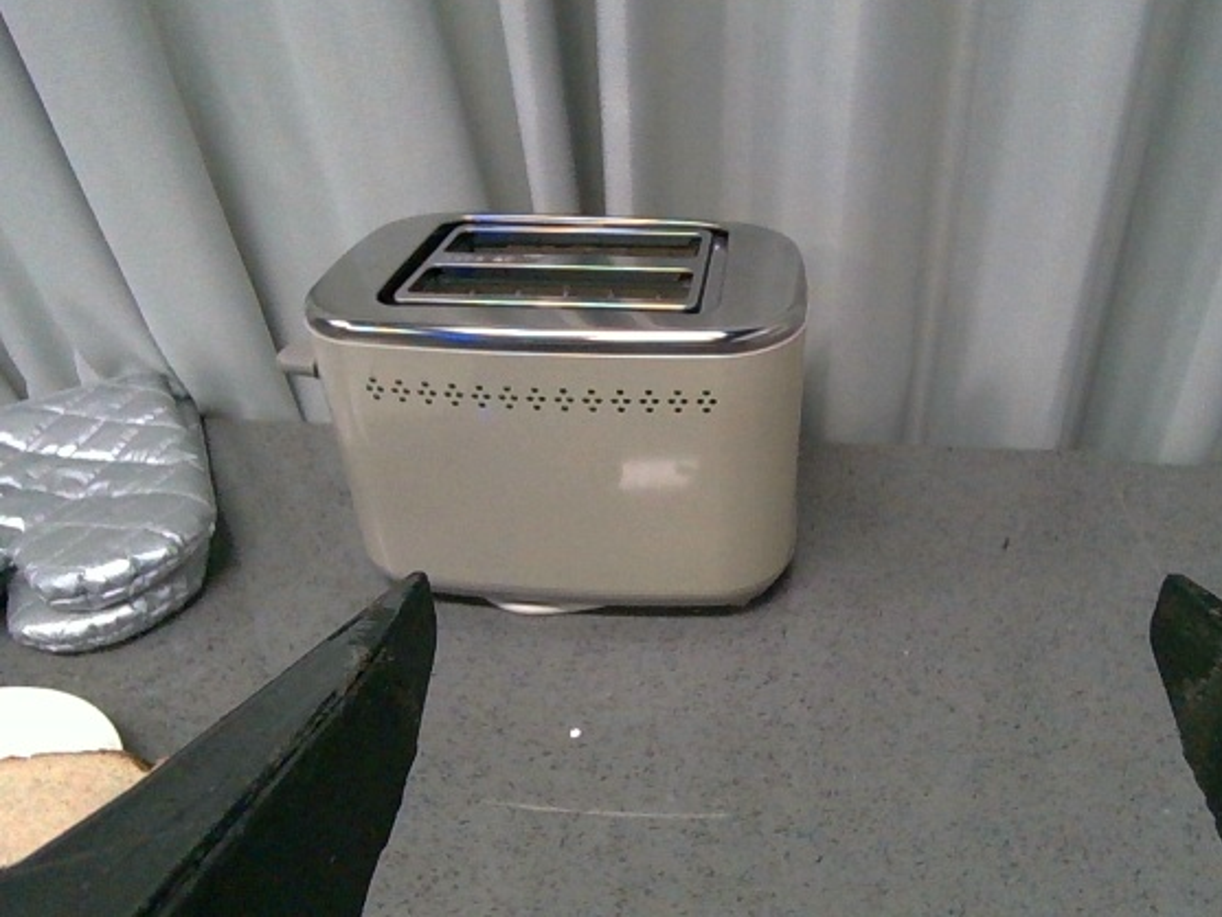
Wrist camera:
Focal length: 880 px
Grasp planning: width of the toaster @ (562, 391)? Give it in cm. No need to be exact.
24cm
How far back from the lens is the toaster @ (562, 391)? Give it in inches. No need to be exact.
16in
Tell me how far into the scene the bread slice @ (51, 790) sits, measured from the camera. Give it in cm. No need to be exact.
39cm
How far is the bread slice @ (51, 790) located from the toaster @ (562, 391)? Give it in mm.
290mm
